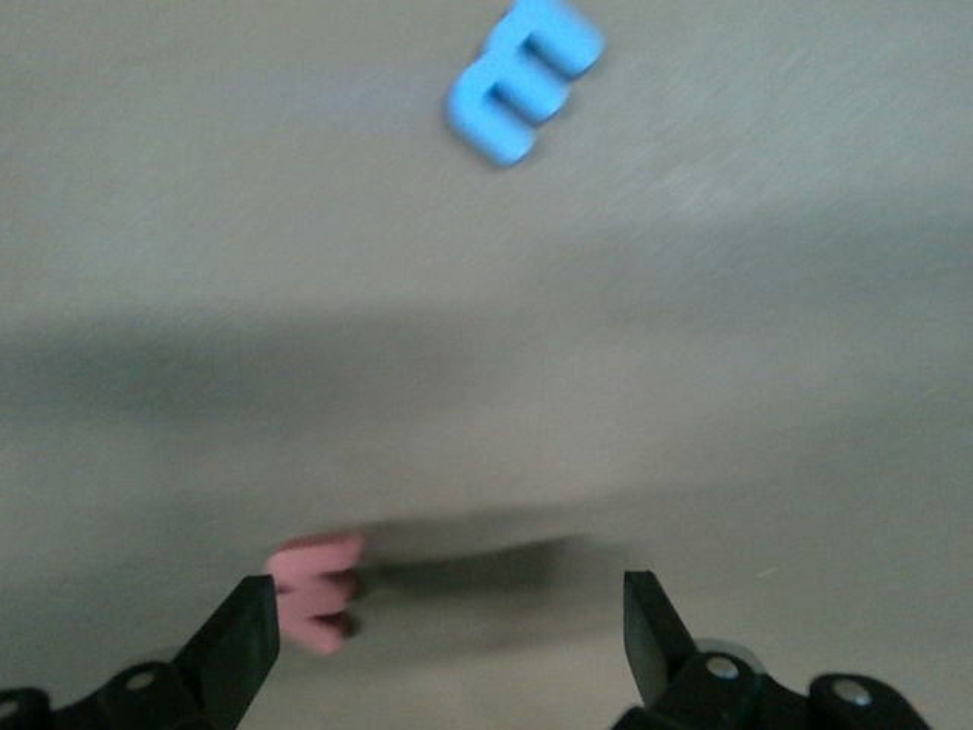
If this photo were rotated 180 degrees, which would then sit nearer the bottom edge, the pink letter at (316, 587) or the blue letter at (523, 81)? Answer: The blue letter.
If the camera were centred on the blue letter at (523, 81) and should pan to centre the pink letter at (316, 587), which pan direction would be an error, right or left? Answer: Right.
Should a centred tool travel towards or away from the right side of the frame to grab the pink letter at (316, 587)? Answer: Away from.
